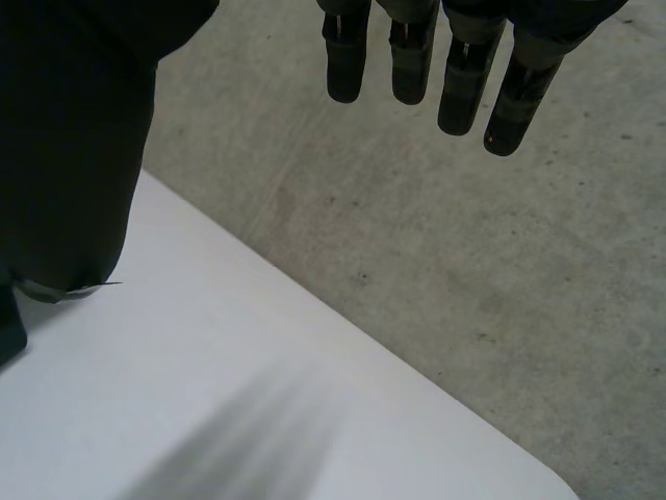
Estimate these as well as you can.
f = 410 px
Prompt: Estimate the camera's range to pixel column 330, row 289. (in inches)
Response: ~27.2 in

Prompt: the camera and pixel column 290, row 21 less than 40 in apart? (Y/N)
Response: Y

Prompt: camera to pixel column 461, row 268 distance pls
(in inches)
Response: ~24.6 in

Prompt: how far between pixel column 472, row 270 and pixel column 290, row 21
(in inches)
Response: ~19.3 in

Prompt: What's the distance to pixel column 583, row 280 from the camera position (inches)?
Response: ~22.7 in

